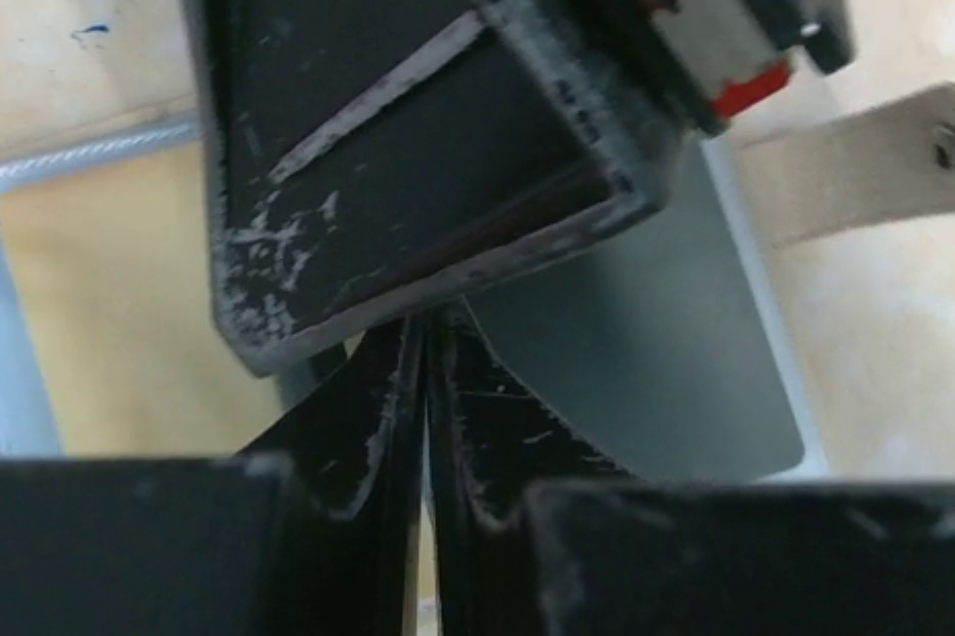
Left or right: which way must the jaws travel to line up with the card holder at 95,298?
left
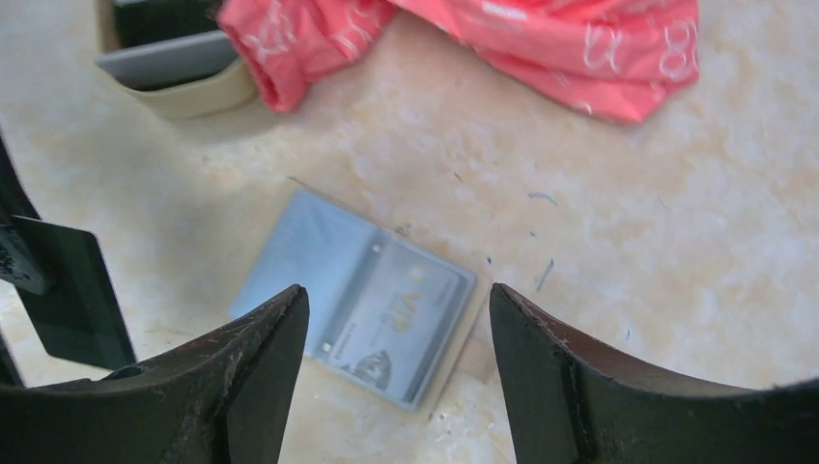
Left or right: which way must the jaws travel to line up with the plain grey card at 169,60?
left
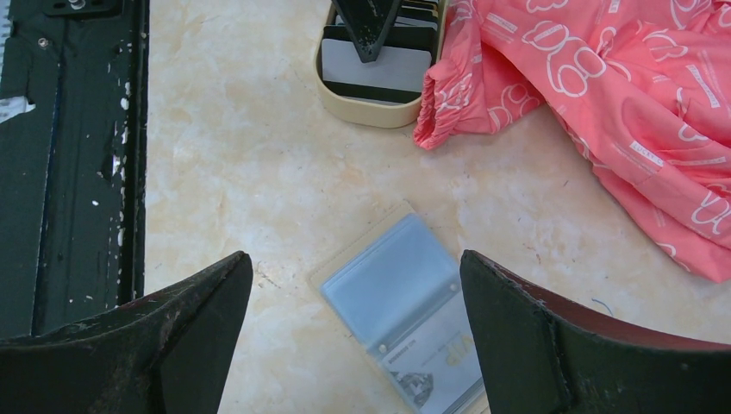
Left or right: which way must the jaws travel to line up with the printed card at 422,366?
right
